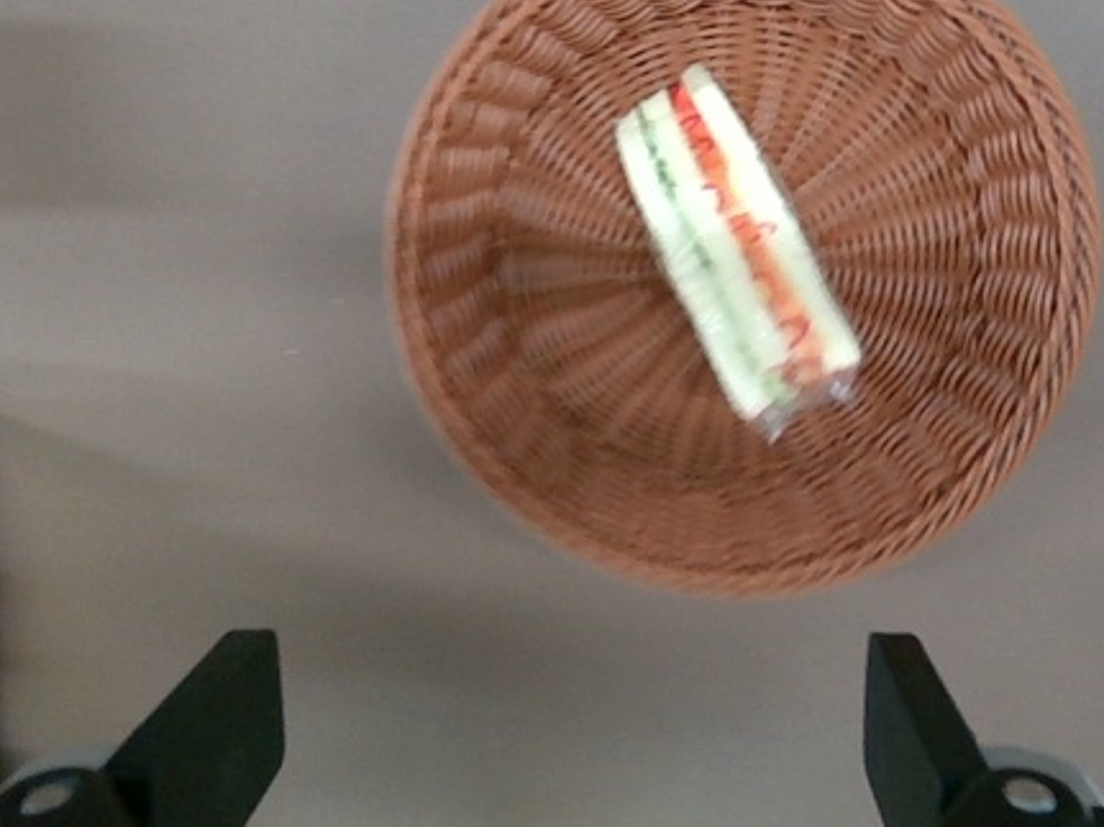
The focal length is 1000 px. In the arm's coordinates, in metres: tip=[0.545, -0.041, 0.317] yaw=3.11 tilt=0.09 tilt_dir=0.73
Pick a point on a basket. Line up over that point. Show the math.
Basket: at (908, 111)
Spot straight below the gripper: (667, 293)
Gap right in the picture ≈ 0.105 m
Gap up in the picture ≈ 0.081 m
Picture right, in the arm's axes = (cos(yaw), sin(yaw)) = (cos(3.11), sin(3.11)) = (-1.000, 0.032)
Picture up, in the arm's axes = (-sin(yaw), cos(yaw)) = (-0.032, -1.000)
Move = gap right × picture right + gap up × picture up = 0.105 × (-1.000, 0.032) + 0.081 × (-0.032, -1.000) = (-0.108, -0.078) m
New position = tip + move = (0.545, -0.041) + (-0.108, -0.078) = (0.437, -0.119) m
Distance to move = √((-0.108)² + (-0.078)²) = 0.133 m
Already lined up (within 0.02 m)? 0.133 ≥ 0.02, so no
